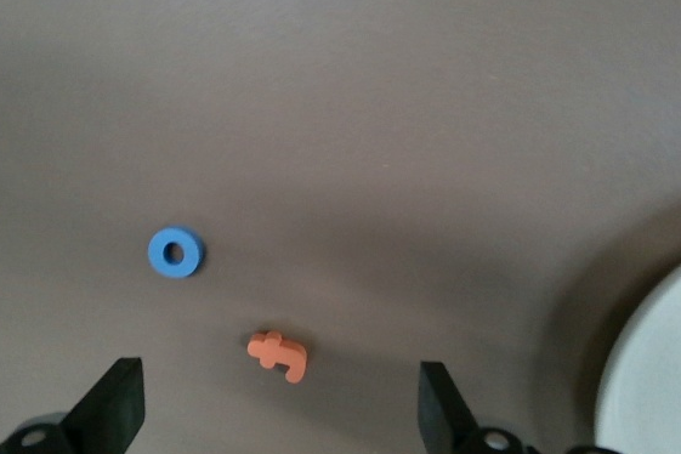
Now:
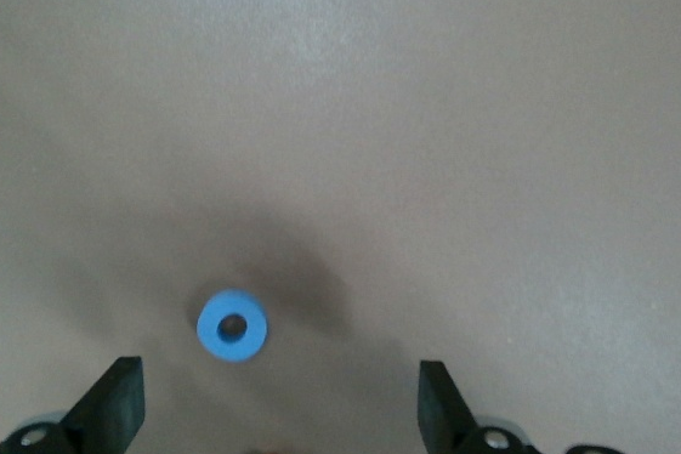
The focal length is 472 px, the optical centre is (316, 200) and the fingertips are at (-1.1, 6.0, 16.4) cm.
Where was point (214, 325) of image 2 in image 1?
[159, 257]
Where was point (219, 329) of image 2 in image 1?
[164, 254]
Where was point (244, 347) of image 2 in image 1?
[187, 265]
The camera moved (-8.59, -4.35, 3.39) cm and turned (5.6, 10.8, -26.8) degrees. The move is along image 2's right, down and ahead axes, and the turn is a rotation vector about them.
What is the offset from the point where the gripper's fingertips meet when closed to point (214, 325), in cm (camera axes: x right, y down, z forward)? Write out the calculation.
Match in image 1: (159, 257)
Lens distortion: small
With the camera's turn undone = (159, 257) rotated by (-5.6, -10.8, 26.8) degrees = (32, 203)
Shift in x = 32 − 214 = -182 px
Pixels from centre = 32 − 316 = -284 px
Depth = (focal length × move right − pixels from centre × move ahead) ÷ shift = (472 × (-8.59) − (-284) × 3.39) ÷ (-182) = (-4054.48 − (-962.76)) ÷ (-182) = -3091.72 ÷ (-182) = 17.0 cm
Right of the camera = (x − centre x) × depth ÷ focal length = (214 − 316) × 17.0 ÷ 472 = -3.7 cm
Down from the camera = (y − centre y) × depth ÷ focal length = (325 − 200) × 17.0 ÷ 472 = 4.5 cm
Offset = (right, down, depth) − fingertips = (-3.7, 4.5, 17.0) − (-1.1, 6.0, 16.4) = (-2.6, -1.5, 0.6) cm
Between the fingers? maybe
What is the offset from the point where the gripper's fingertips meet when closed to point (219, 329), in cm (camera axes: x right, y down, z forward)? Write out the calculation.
Match in image 1: (164, 254)
Lens distortion: small
With the camera's turn undone = (164, 254) rotated by (-5.6, -10.8, 26.8) degrees = (39, 203)
Shift in x = 39 − 219 = -180 px
Pixels from centre = 39 − 316 = -277 px
Depth = (focal length × move right − pixels from centre × move ahead) ÷ shift = (472 × (-8.59) − (-277) × 3.39) ÷ (-180) = (-4054.48 − (-939.03)) ÷ (-180) = -3115.45 ÷ (-180) = 17.3 cm
Right of the camera = (x − centre x) × depth ÷ focal length = (219 − 316) × 17.3 ÷ 472 = -3.6 cm
Down from the camera = (y − centre y) × depth ÷ focal length = (329 − 200) × 17.3 ÷ 472 = 4.7 cm
Offset = (right, down, depth) − fingertips = (-3.6, 4.7, 17.3) − (-1.1, 6.0, 16.4) = (-2.5, -1.3, 0.9) cm
Between the fingers? maybe
